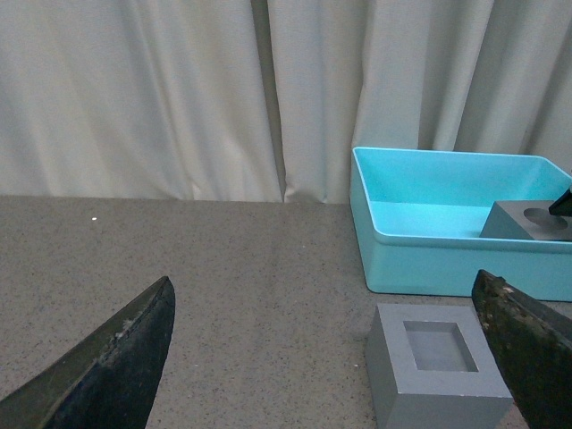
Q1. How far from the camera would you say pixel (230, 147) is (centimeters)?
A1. ~59.2 cm

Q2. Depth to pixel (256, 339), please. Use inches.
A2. ~15.7 in

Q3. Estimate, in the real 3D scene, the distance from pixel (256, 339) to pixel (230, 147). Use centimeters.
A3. ~32.6 cm

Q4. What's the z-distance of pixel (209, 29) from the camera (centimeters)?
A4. ~49.2 cm

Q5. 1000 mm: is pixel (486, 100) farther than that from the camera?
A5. no

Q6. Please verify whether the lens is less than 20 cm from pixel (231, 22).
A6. no

